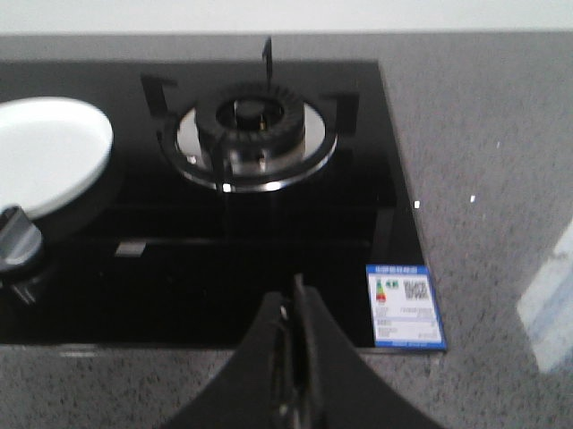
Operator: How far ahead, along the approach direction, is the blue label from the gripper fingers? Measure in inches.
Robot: 6.8
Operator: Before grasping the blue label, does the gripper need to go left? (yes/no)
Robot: No
